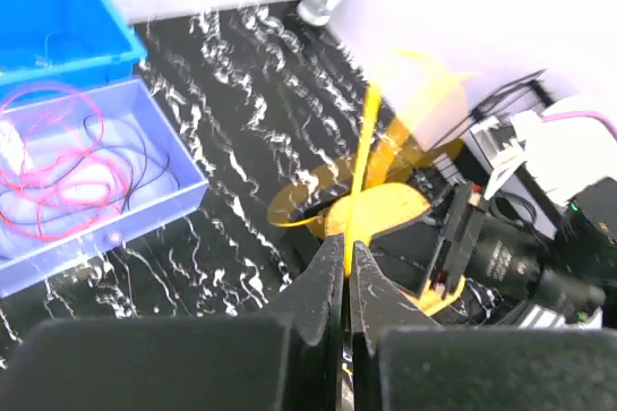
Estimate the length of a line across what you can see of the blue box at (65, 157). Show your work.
Actual span ≈ 18.0 cm
Edge pixels: (40, 101), (107, 250)
Span in pixels = √((107 − 40)² + (250 − 101)²) = 163 px
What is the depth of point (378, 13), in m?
0.860
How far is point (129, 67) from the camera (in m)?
0.535
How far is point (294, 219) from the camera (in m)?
0.642
